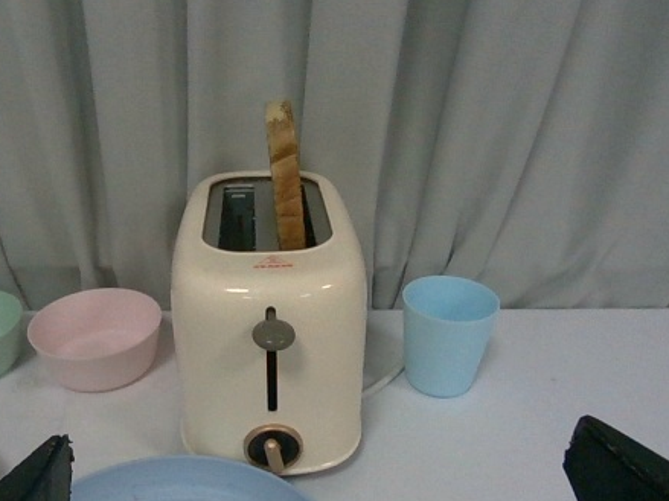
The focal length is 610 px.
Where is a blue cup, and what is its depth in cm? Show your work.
Pixel: (464, 303)
Endpoints: (451, 276), (451, 396)
Apparent size = 396 - 276 = 120 px
Physical size ≈ 10.3 cm
Distance from the camera = focal length * physical size / apparent size = 610 * 10.3 / 120 = 52.4 cm
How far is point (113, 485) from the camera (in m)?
0.407
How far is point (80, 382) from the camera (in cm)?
51.7
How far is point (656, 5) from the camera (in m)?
0.458
